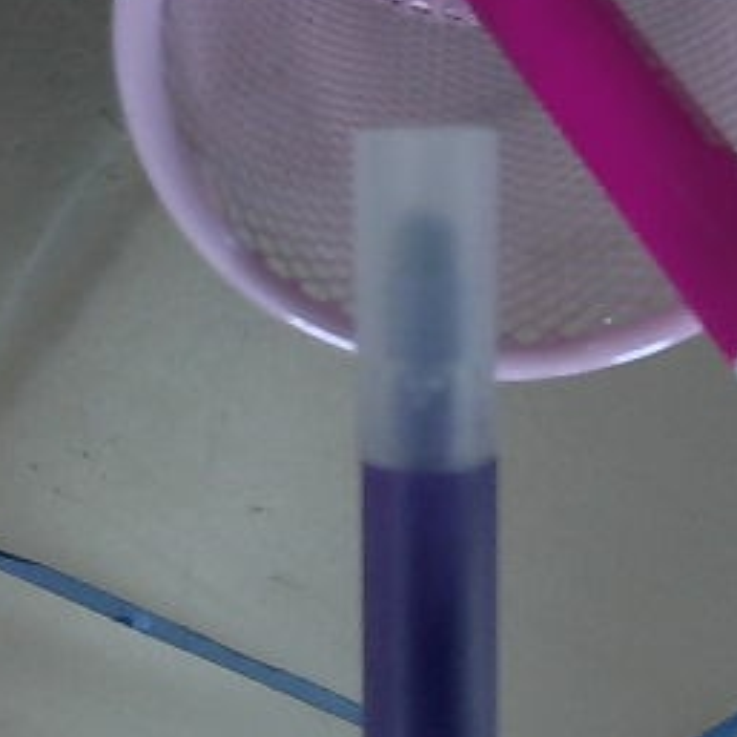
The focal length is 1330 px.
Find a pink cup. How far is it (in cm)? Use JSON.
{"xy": [170, 159], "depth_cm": 16.3}
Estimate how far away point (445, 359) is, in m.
0.141
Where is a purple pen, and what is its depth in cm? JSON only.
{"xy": [428, 678], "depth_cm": 14.4}
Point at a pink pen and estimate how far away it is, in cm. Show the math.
Position in the image: (595, 73)
Endpoints: (561, 133), (658, 58)
Size in pixels = √((658 − 561)² + (133 − 58)²) = 123 px
True size ≈ 1.5 cm
Distance = focal length × true size / size in pixels = 1330 × 1.5 / 123 = 16.2 cm
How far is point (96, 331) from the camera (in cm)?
30.9
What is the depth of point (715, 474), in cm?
32.8
